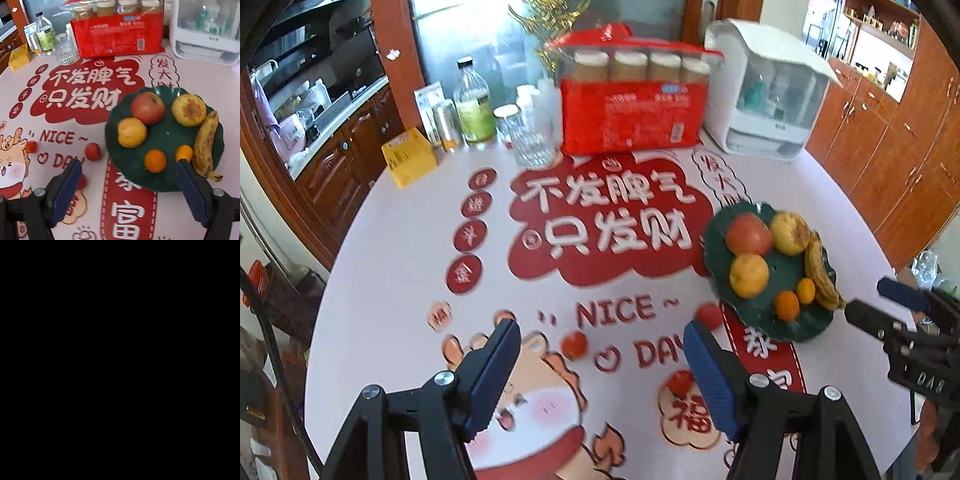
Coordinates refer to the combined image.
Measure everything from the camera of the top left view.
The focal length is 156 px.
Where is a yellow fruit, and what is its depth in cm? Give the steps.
Pixel: (132, 132)
Endpoints: (117, 132), (147, 132)
Size in the image = 147 - 117 = 30 px
Physical size ≈ 5.3 cm
Distance = focal length × physical size / size in the image = 156 × 5.3 / 30 = 27.6 cm
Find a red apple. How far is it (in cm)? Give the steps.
Pixel: (147, 108)
Endpoints: (134, 99), (162, 117)
Size in the image = √((162 - 134)² + (117 - 99)²) = 33 px
Physical size ≈ 6.6 cm
Distance = focal length × physical size / size in the image = 156 × 6.6 / 33 = 31.2 cm
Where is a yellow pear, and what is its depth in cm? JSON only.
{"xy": [189, 109], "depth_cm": 28.0}
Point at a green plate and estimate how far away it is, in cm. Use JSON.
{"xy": [169, 137], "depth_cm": 30.0}
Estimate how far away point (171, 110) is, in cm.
31.1
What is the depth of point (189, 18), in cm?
35.2
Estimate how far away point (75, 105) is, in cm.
37.8
